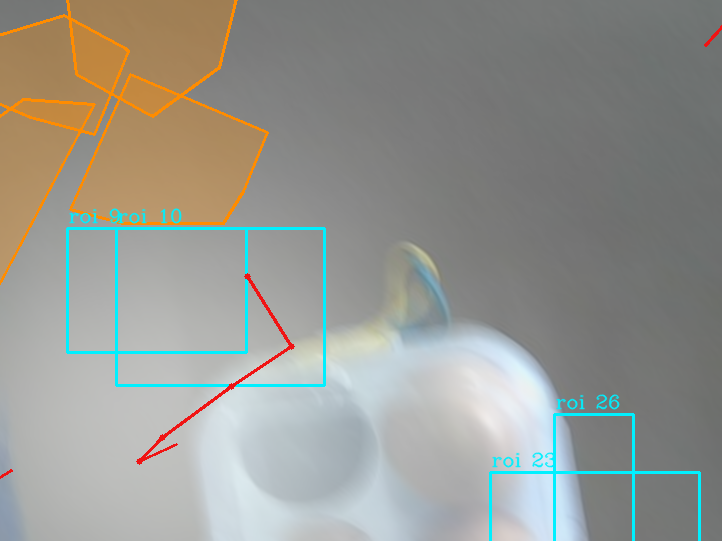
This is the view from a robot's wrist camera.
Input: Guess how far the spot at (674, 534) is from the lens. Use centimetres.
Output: I'd say 28.1 cm.
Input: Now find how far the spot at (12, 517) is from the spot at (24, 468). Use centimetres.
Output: Roughly 2.0 cm in a straight line.
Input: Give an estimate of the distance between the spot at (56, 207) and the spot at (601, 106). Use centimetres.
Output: Looks like 19.3 cm.
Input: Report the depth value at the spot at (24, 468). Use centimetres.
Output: That's 31.6 cm.
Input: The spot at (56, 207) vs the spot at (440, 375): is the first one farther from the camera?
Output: Yes
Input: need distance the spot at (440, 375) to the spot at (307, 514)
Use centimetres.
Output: roughly 6.6 cm
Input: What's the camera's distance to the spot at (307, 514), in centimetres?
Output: I'd estimate 27.1 cm.
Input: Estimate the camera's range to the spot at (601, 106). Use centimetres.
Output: Roughly 27.7 cm from the viewpoint.
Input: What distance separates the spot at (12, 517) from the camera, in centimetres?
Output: 31.7 cm from the camera.
